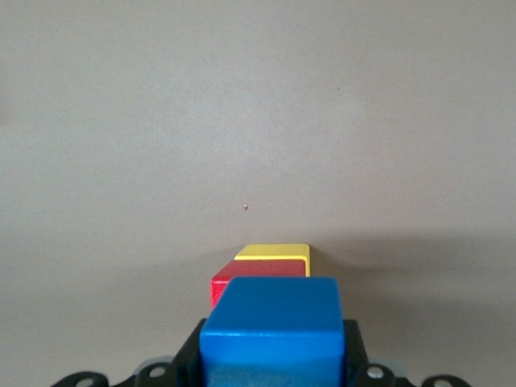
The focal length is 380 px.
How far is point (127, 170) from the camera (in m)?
0.296
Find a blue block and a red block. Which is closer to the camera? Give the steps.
Blue block: pixel (271, 338), depth ≈ 12.1 cm
Red block: pixel (271, 268), depth ≈ 22.4 cm
Depths: 12.1 < 22.4
Answer: blue block
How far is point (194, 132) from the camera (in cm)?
29.2
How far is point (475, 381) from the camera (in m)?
0.292
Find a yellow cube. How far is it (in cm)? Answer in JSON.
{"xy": [255, 251], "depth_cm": 26.8}
